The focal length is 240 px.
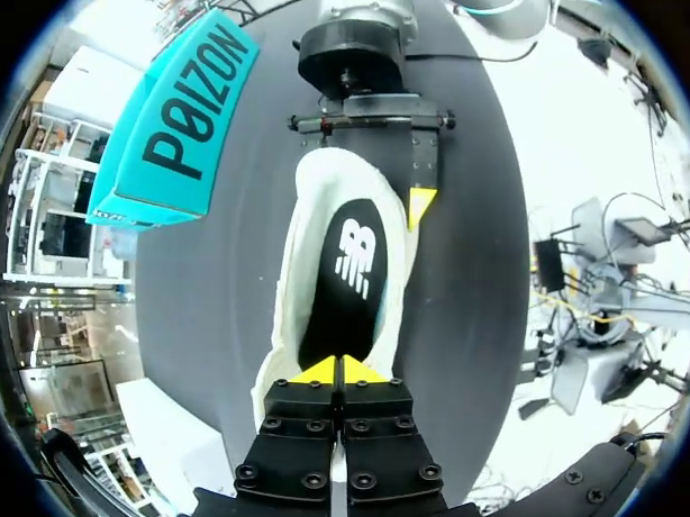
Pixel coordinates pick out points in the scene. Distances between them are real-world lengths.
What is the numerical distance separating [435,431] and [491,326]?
12.3 cm

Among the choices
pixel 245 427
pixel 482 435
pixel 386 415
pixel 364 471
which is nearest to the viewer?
pixel 364 471

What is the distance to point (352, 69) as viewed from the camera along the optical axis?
12.1 centimetres

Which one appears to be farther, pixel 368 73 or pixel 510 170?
pixel 510 170

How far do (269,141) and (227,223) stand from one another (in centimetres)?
12.4

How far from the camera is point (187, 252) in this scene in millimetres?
319

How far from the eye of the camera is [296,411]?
0.071 meters

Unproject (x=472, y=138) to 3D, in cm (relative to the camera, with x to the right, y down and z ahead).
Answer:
(13.3, -12.7, 20.0)

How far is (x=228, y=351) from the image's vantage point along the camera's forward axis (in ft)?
0.898

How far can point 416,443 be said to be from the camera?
0.055 meters

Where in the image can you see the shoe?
(284,319)

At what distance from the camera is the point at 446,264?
0.661 ft

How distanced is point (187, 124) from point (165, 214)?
13.5cm

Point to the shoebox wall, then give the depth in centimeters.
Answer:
(176, 126), 22.6 centimeters

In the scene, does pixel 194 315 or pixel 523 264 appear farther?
pixel 194 315

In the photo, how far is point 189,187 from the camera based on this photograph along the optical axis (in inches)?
10.59

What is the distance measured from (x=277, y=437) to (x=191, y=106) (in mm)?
390

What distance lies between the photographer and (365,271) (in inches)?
7.30

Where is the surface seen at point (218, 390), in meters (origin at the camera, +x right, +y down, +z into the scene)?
(-0.189, 0.196, 0.278)
